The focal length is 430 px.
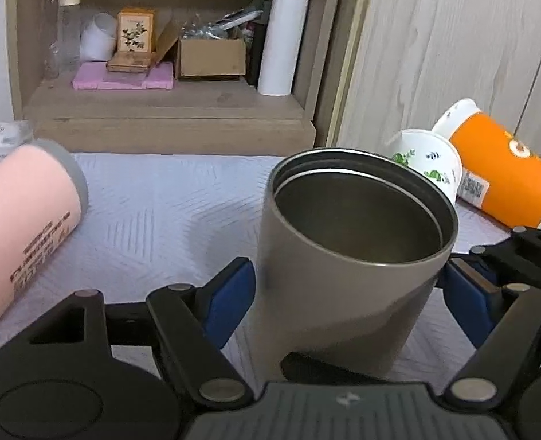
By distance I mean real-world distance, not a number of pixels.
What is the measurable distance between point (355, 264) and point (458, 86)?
0.624 m

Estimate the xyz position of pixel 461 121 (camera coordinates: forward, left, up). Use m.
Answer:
(0.334, -0.162, 0.083)

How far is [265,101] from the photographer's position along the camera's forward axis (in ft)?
2.276

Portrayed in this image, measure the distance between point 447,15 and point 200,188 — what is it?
47.5cm

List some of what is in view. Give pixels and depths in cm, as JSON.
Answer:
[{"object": "cup", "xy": [348, 265], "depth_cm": 12.6}]

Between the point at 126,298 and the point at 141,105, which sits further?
the point at 141,105

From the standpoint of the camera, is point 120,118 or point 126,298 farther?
point 120,118

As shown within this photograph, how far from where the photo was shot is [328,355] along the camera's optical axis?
150mm

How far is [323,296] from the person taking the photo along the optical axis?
136 mm

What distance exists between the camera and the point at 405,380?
8.12 inches

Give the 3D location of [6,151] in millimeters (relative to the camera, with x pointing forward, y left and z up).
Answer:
(694, 509, 109)

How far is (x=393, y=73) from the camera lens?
0.597 meters

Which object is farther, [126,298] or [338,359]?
[126,298]

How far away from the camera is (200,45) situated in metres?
0.678

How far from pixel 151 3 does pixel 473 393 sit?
873 mm

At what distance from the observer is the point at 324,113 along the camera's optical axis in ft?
2.164

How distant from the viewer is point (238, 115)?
2.125ft

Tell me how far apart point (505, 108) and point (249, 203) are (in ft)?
1.984
